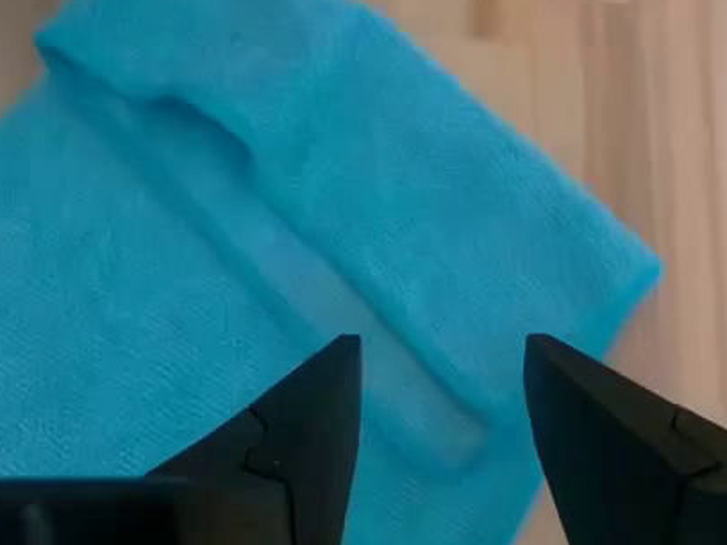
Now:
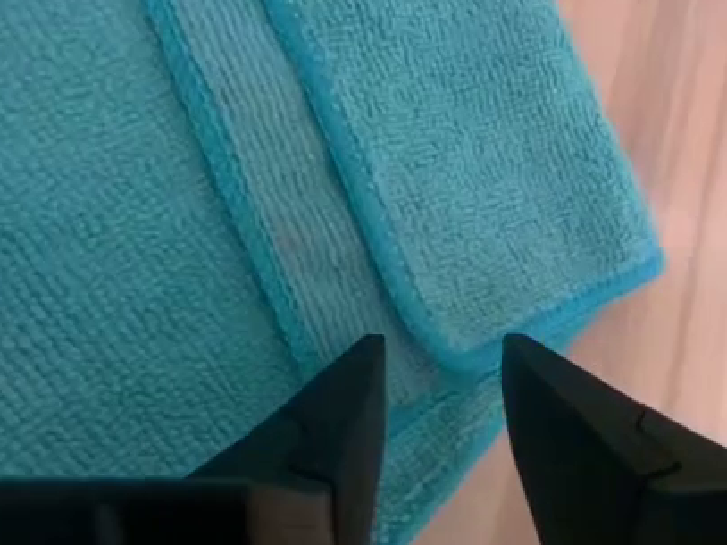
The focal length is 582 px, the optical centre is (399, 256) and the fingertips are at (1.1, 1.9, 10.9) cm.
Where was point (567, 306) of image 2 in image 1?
[580, 336]
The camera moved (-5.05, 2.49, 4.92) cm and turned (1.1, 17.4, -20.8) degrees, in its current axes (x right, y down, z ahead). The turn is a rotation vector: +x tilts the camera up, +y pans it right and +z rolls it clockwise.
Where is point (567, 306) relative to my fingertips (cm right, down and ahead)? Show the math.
In image 1: (580, 336)
Lens distortion: small
Without the rotation = (580, 336) rotated by (-1.1, -17.4, 20.8) degrees = (361, 370)
Parallax in x = 361 - 567 = -206 px
Pixels from centre = 361 - 399 = -38 px
Depth = (focal length * move right - pixels from centre * move ahead) / parallax = (582 * (-5.05) - (-38) * 4.92) / (-206) = (-2939.1 - (-186.96)) / (-206) = -2752.14 / (-206) = 13.4 cm
Right of the camera = (x - centre x) * depth / focal length = (567 - 399) * 13.4 / 582 = 3.9 cm
Down from the camera = (y - centre y) * depth / focal length = (306 - 256) * 13.4 / 582 = 1.2 cm
Offset = (right, down, depth) - fingertips = (3.9, 1.2, 13.4) - (1.1, 1.9, 10.9) = (2.8, -0.7, 2.5) cm
Would closing now pinch that exact spot? no
